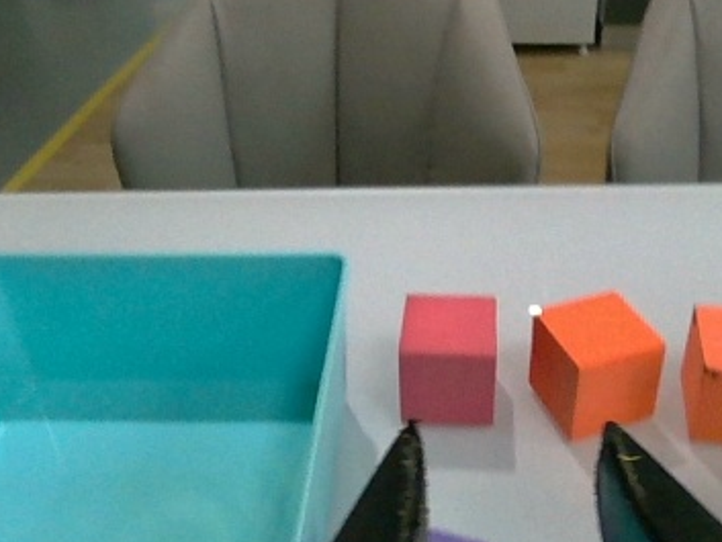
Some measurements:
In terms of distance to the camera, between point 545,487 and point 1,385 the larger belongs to point 1,385.
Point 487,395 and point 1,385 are 0.31 m apart.
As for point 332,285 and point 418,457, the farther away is point 332,285.
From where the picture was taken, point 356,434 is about 0.51 m away.
